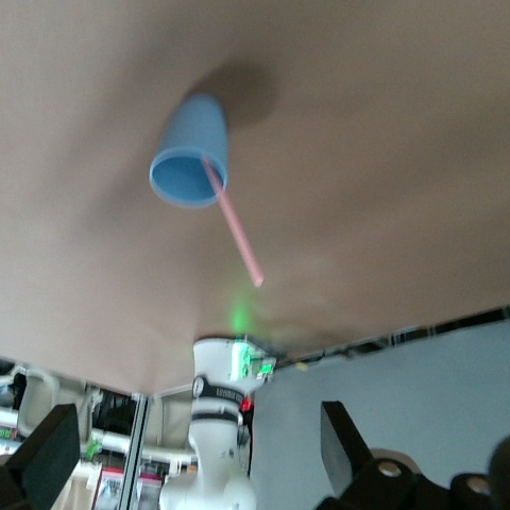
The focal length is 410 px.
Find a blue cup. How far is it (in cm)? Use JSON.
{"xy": [196, 135], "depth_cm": 40.4}
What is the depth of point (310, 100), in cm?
44.5
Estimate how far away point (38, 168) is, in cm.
56.9
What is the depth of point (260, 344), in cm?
104.7
